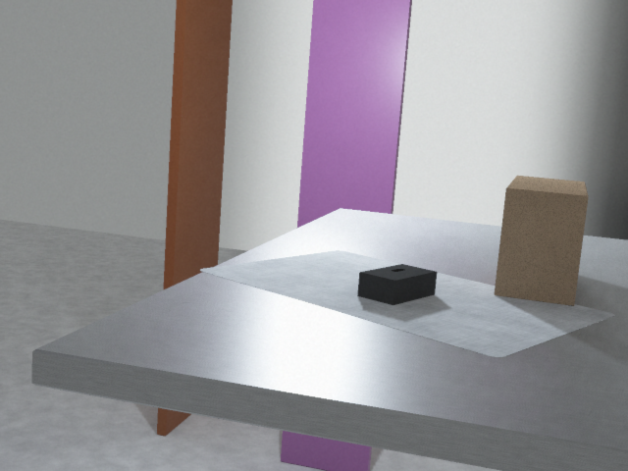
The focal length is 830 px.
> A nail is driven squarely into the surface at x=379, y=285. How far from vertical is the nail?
90°.
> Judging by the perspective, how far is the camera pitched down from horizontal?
10°.
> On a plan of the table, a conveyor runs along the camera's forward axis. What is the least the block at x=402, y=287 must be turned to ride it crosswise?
50°.
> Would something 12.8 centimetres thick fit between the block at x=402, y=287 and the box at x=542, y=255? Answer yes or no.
No.
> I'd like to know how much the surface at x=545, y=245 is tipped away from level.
90°.
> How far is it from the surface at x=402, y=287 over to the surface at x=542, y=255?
17.2 centimetres.
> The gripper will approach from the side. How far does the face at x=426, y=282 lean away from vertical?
0°.
